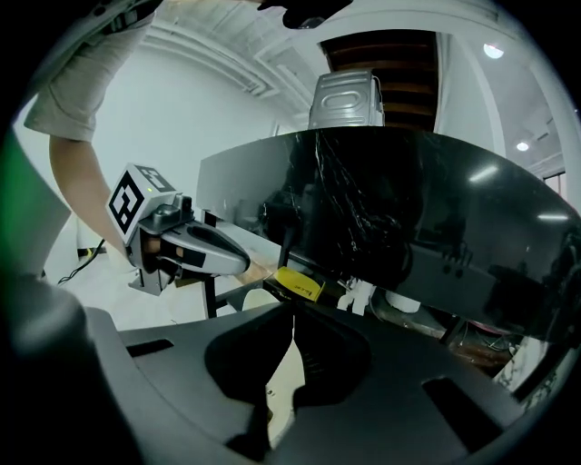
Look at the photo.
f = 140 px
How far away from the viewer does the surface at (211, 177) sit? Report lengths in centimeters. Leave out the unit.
29.8
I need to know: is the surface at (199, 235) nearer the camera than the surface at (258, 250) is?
Yes
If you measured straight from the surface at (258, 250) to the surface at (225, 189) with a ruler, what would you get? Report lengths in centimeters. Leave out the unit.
95.6
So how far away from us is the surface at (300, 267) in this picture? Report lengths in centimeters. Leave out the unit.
104.8
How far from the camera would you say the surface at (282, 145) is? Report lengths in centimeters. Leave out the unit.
16.8
